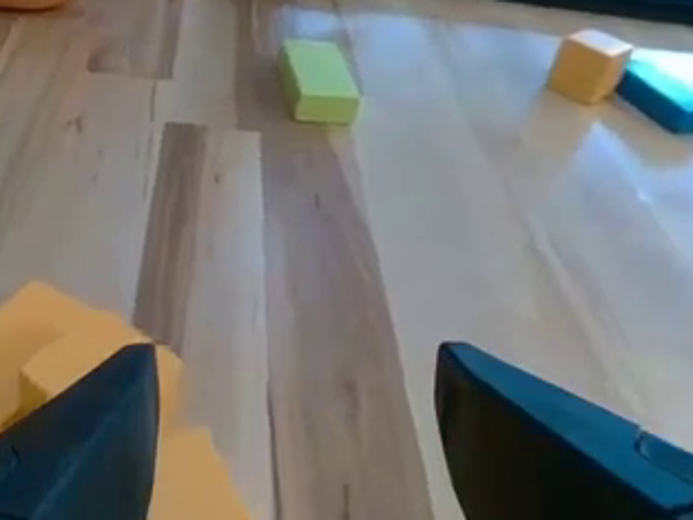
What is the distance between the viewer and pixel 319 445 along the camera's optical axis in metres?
0.21

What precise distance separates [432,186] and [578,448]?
25.6cm

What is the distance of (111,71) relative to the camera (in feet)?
1.13

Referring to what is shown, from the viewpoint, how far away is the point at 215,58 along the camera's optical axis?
1.238 ft

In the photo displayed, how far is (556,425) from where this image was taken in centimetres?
8.1

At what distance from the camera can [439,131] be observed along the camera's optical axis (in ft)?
1.21

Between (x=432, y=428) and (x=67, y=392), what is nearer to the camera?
(x=67, y=392)

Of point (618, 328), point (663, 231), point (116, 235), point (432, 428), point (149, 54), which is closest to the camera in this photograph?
point (432, 428)

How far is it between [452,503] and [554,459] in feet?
0.44

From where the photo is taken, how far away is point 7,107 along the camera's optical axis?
300mm

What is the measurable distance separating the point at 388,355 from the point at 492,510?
0.15 metres

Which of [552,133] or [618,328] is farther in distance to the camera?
[552,133]

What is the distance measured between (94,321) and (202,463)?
0.166ft

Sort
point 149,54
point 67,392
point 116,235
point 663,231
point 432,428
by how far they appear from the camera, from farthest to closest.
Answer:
point 149,54 → point 663,231 → point 116,235 → point 432,428 → point 67,392

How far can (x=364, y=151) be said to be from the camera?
0.34m

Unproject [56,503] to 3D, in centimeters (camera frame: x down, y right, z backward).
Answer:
(2.2, -2.6, -6.1)

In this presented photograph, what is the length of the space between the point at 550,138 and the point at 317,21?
6.25 inches

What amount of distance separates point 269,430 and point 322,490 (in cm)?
2.3

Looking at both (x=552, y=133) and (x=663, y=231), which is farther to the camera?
(x=552, y=133)

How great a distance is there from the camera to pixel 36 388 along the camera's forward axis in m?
0.16

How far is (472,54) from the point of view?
1.479ft

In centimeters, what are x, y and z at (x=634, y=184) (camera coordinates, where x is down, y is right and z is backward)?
(-3.6, 13.5, -36.6)

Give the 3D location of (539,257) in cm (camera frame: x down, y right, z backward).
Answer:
(-0.1, 7.6, -30.3)
